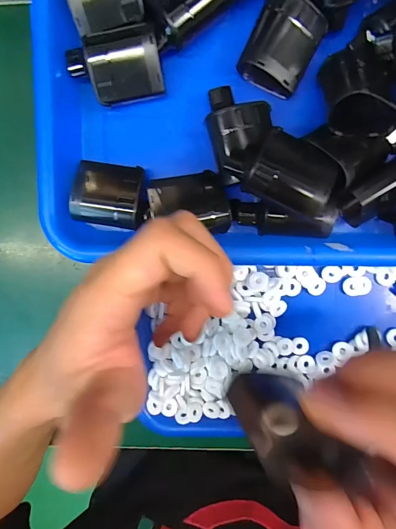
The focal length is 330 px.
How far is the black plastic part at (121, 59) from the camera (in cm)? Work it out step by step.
Edge pixels: (68, 72), (159, 51)
Physical span ≈ 5.6 cm
Span in the image = √((159 - 68)² + (72 - 51)²) = 93 px
Depth = focal length × physical span / span in the image = 330 × 5.6 / 93 = 19.9 cm
